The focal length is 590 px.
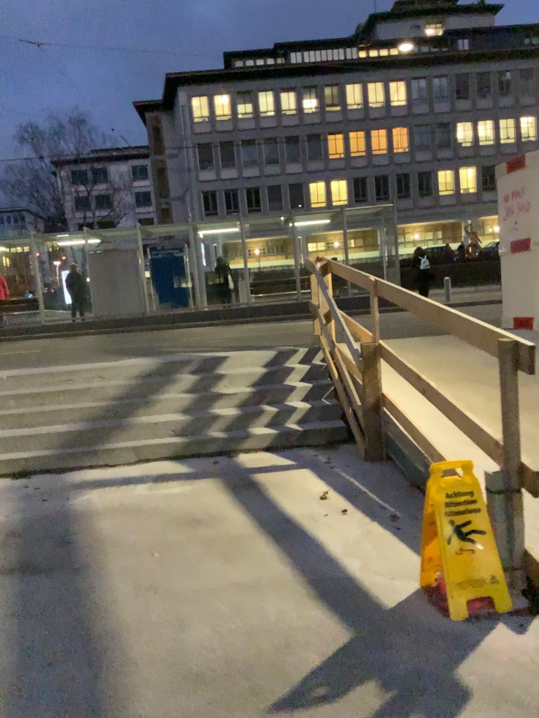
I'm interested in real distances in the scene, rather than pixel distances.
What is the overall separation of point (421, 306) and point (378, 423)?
1.61 m

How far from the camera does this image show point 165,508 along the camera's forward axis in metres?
4.27

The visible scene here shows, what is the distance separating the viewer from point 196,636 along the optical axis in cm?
252

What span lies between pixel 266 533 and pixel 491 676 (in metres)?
1.73

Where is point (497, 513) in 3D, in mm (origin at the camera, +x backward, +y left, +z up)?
(-2662, -1024, -727)

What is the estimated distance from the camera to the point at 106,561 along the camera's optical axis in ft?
11.2

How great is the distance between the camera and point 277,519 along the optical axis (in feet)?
12.7

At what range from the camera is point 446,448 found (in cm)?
407

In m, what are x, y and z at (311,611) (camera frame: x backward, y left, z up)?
(-2.65, -0.19, -1.16)

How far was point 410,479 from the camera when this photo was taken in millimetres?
4301

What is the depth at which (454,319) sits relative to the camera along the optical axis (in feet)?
10.4

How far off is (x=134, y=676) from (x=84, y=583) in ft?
3.17

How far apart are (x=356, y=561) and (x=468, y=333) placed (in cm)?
132

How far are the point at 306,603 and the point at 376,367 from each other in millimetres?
2467

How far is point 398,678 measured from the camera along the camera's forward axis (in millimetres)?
2111

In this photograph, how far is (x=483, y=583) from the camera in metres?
2.52

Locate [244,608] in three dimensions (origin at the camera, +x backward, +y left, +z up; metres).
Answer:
(-2.73, 0.11, -1.18)
